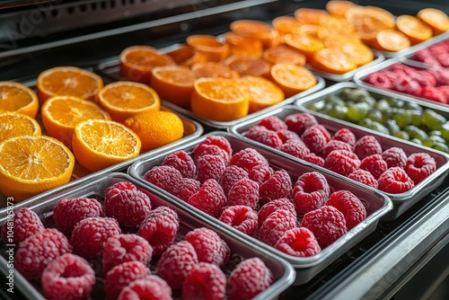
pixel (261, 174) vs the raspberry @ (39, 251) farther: pixel (261, 174)
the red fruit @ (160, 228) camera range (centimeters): 37.9
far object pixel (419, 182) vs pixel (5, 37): pixel (5, 37)
